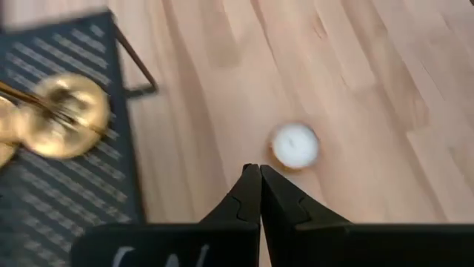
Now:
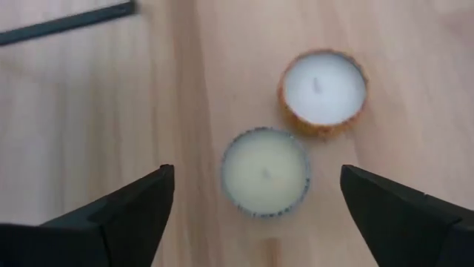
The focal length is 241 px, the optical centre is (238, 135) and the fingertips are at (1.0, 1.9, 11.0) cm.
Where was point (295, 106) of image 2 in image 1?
[281, 157]
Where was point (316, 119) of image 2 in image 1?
[293, 163]
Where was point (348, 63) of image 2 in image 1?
[307, 129]
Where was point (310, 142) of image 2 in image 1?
[290, 176]
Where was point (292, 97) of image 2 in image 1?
[278, 152]
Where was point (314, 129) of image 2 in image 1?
[293, 170]
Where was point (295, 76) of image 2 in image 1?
[279, 139]
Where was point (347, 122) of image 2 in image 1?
[311, 165]
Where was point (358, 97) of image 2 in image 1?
[314, 149]
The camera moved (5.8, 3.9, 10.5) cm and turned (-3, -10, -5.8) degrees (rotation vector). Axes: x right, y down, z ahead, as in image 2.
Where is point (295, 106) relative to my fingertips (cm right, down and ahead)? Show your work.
In image 1: (281, 157)
Lens distortion: small
Corrected for the turn = (281, 157) rotated by (3, 10, 5.8) degrees = (324, 152)
Shift in y = 152 − 106 = 46 px
Pixels from centre = 152 − 135 = 17 px
Depth = (focal length × move down − pixels from centre × move ahead) / shift = (241 × 3.9 − 17 × 10.5) / 46 = (939.9 − 178.5) / 46 = 761.4 / 46 = 16.6 cm
Right of the camera = (x − centre x) × depth / focal length = (295 − 238) × 16.6 / 241 = 3.9 cm
Down from the camera = (y − centre y) × depth / focal length = (106 − 135) × 16.6 / 241 = -2.0 cm
From the fingertips = (right, down, depth) − fingertips = (3.9, -2.0, 16.6) − (1.0, 1.9, 11.0) = (2.9, -3.9, 5.6) cm
If I closed now, would that point be between the fingertips? no
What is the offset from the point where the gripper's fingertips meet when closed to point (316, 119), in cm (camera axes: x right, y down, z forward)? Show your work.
In image 1: (293, 163)
Lens distortion: small
Corrected for the turn = (293, 163) rotated by (3, 10, 5.8) degrees = (336, 159)
Shift in y = 159 − 119 = 40 px
Pixels from centre = 159 − 135 = 24 px
Depth = (focal length × move down − pixels from centre × move ahead) / shift = (241 × 3.9 − 24 × 10.5) / 40 = (939.9 − 252) / 40 = 687.9 / 40 = 17.2 cm
Right of the camera = (x − centre x) × depth / focal length = (316 − 238) × 17.2 / 241 = 5.6 cm
Down from the camera = (y − centre y) × depth / focal length = (119 − 135) × 17.2 / 241 = -1.1 cm
From the fingertips = (right, down, depth) − fingertips = (5.6, -1.1, 17.2) − (1.0, 1.9, 11.0) = (4.6, -3.0, 6.2) cm
If I closed now, would that point be between the fingertips? no
